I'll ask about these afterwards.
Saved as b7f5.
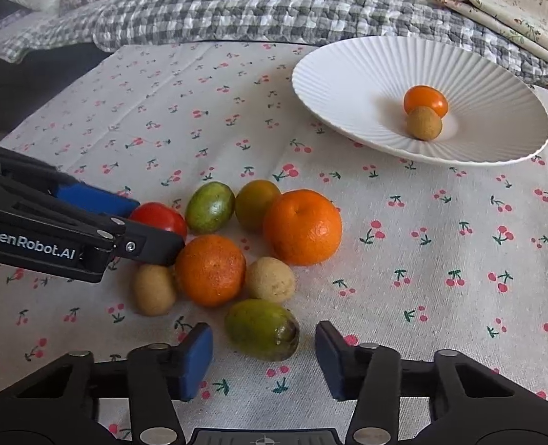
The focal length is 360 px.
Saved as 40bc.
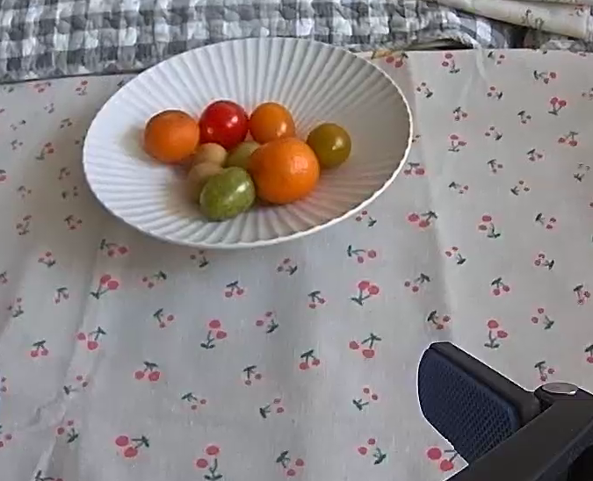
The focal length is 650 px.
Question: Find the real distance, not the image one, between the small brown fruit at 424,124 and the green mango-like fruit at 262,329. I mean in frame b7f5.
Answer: Best guess: 19.2 cm.

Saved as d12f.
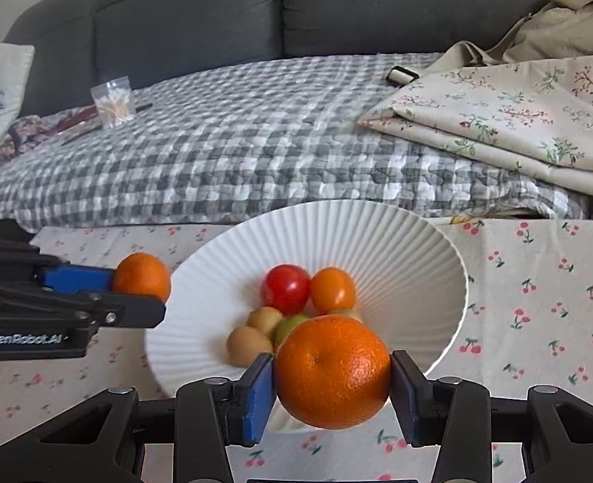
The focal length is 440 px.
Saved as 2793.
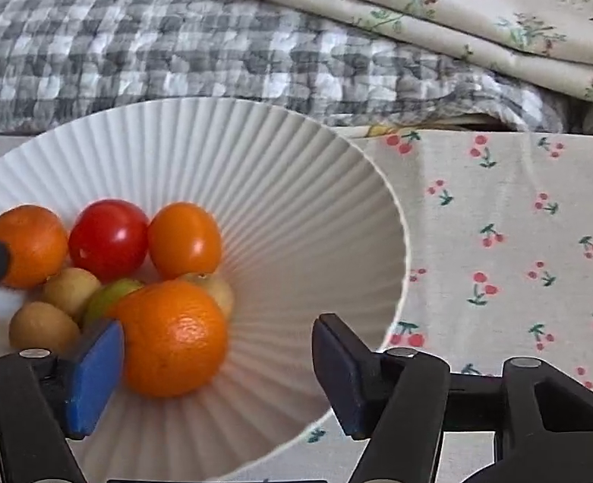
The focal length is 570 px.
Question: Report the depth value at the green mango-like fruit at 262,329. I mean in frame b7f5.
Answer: Around 15.4 cm.

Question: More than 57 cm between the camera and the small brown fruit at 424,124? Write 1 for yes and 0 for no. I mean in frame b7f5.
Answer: 0

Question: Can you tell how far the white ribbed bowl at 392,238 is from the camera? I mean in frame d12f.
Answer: That's 31.5 cm.

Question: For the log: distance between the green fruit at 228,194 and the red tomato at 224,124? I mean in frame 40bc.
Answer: Around 7.5 cm.

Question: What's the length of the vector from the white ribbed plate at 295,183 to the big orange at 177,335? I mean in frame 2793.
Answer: My estimate is 10.1 cm.

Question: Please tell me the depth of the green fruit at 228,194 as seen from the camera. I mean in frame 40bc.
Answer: Approximately 37.4 cm.

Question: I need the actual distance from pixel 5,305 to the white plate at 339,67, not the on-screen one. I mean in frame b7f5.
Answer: About 33.4 cm apart.

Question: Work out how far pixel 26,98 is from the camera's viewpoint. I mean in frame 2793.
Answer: 33.5 cm.

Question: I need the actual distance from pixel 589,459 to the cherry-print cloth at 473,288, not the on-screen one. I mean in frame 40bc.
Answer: approx 28.5 cm

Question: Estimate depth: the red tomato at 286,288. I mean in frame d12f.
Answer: It's roughly 29.7 cm from the lens.

